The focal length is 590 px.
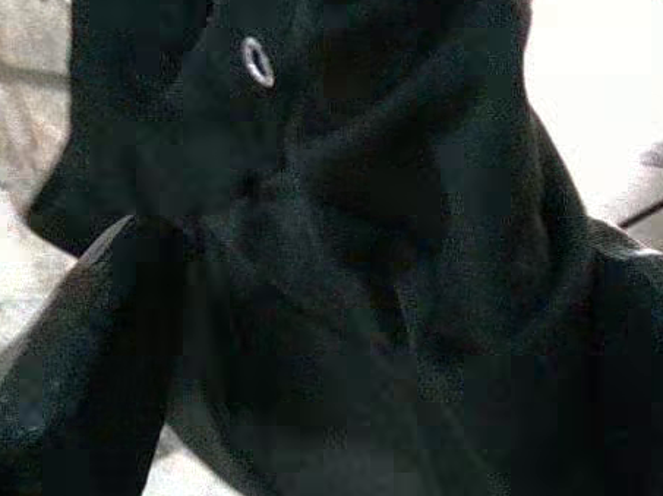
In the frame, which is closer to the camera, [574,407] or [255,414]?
[574,407]

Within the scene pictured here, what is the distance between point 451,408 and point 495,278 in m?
0.019

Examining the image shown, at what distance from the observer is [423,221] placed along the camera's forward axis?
0.240 ft

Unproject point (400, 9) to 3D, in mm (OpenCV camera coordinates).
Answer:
(8, -27, 65)

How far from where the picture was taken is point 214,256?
0.099 m

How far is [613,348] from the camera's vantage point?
0.076 meters

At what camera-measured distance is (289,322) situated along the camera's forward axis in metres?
0.095

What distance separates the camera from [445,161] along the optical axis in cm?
7.0

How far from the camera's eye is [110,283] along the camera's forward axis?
7.1cm

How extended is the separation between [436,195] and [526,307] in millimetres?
18

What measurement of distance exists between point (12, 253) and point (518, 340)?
905 millimetres

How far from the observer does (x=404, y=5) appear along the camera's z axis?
0.065 meters

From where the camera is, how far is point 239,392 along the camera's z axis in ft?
0.351

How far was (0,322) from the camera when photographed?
798 mm

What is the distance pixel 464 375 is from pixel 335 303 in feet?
0.067

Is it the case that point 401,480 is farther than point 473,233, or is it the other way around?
point 401,480

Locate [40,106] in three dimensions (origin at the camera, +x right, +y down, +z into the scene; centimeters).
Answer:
(-47.8, -23.3, 95.6)

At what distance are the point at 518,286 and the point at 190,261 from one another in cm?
4.9

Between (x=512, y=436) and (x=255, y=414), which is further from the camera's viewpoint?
(x=255, y=414)

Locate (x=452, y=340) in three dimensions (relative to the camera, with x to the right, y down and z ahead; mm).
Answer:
(15, 11, 74)

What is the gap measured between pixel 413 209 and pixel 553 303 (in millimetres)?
21
